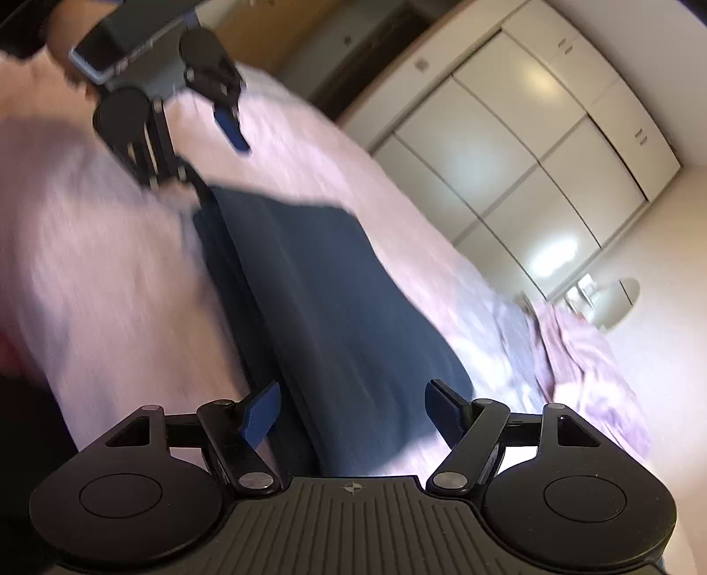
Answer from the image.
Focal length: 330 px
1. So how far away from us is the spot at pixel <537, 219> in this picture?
83.4 inches
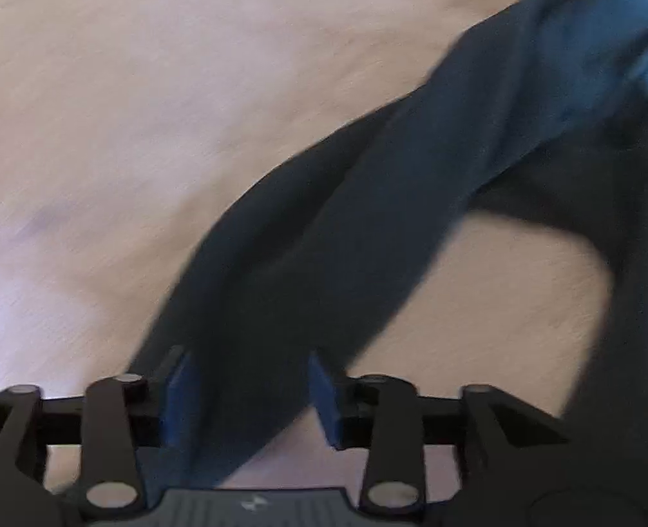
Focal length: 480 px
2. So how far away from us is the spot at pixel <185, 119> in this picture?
11.8 inches
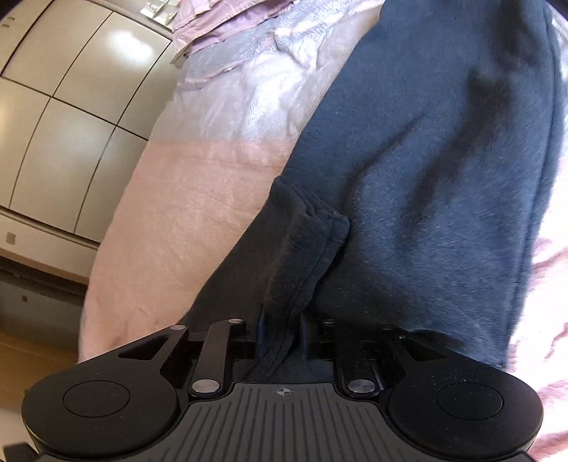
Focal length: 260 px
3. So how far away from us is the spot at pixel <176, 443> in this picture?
1.5 inches
